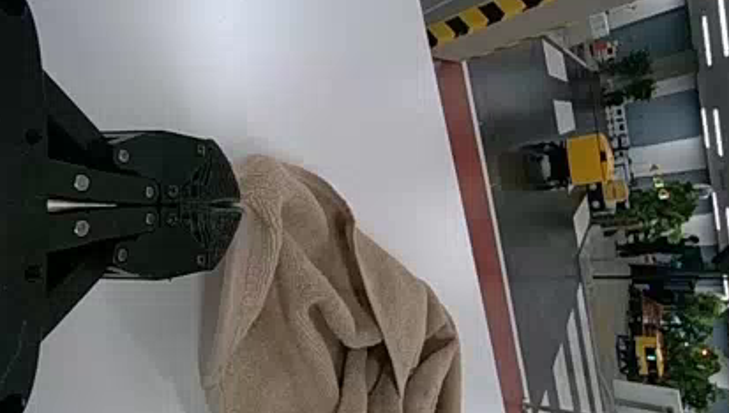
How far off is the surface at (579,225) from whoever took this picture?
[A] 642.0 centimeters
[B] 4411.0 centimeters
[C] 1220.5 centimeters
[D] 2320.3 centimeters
A
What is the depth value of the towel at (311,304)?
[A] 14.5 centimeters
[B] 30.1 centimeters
B
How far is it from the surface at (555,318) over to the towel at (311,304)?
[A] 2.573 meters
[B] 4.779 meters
B
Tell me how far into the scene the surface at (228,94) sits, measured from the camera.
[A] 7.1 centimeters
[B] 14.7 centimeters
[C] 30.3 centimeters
C
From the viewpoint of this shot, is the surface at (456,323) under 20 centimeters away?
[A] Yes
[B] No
B
